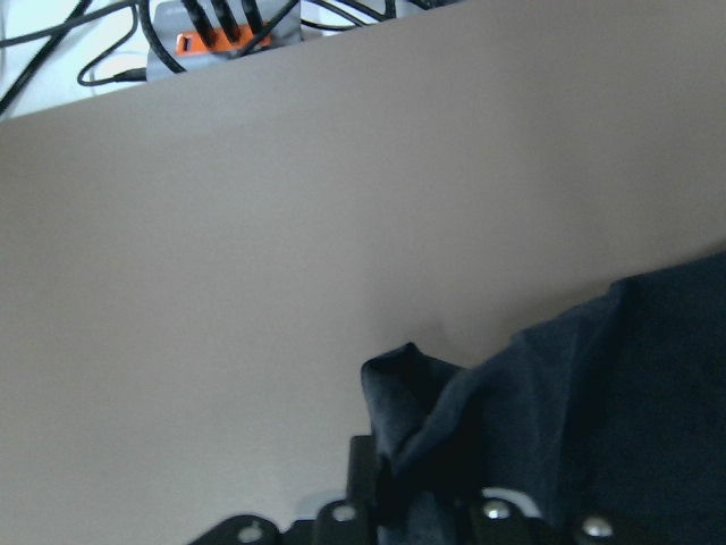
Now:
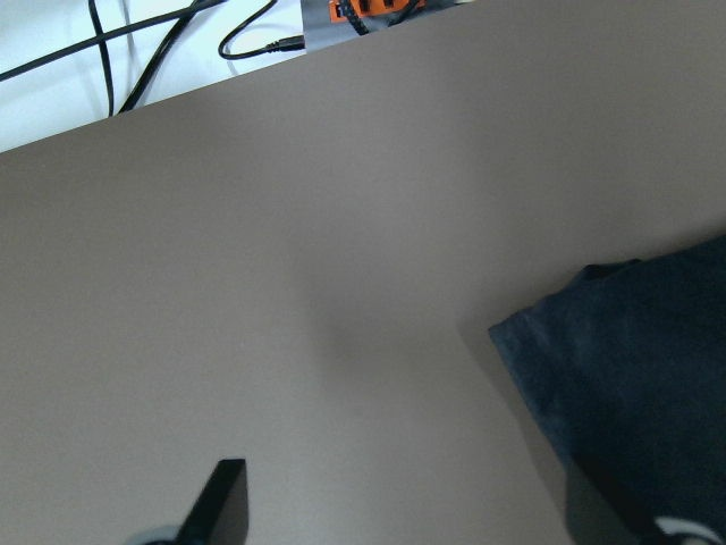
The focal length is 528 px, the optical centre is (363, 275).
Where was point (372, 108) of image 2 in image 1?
[177, 147]
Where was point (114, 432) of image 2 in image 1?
out of view
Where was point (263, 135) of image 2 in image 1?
[66, 167]
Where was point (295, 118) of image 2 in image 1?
[100, 151]
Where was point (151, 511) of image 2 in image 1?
out of view
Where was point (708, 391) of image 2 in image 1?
hidden
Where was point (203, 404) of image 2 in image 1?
out of view
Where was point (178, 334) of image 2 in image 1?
out of view
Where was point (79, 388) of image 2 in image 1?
out of view
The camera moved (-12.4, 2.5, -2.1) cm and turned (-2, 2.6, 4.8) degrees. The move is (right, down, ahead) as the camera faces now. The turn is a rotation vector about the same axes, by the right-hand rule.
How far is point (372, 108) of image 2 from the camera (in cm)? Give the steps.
Same point in image 1: (177, 147)
Lens distortion: small
Corrected for the turn = (177, 147) rotated by (2, -2.6, -4.8) degrees = (137, 142)
Shift in x = 137 - 372 = -235 px
Pixels from centre = 137 - 363 = -226 px
Depth = (focal length × move right - pixels from centre × move ahead) / shift = (528 × (-12.4) - (-226) × (-2.1)) / (-235) = (-6547.2 - 474.6) / (-235) = -7021.8 / (-235) = 29.9 cm
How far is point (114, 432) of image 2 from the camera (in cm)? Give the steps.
Same point in image 1: out of view, so can't triangulate
Depth ≈ 26.2 cm
